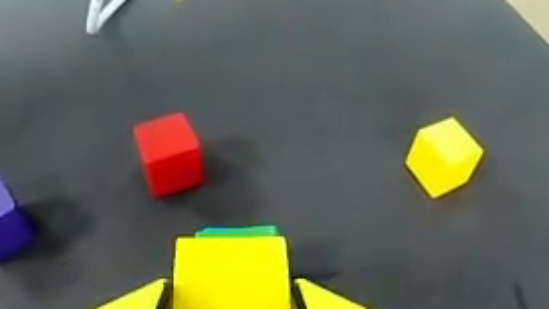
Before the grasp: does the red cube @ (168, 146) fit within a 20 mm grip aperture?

Nope.

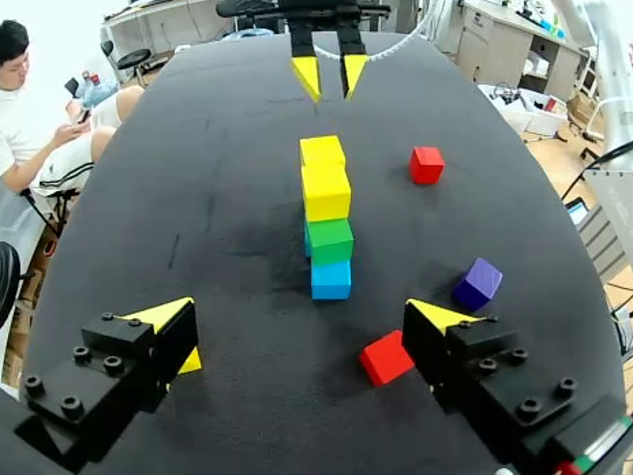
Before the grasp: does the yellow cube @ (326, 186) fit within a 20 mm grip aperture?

Nope.

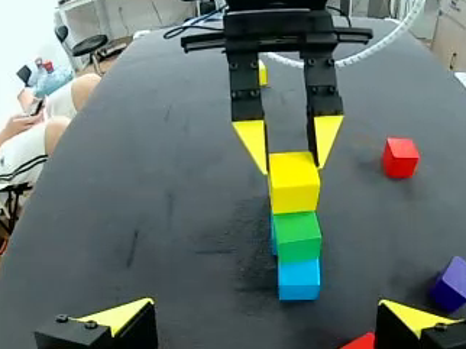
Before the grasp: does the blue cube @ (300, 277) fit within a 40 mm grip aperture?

Yep.

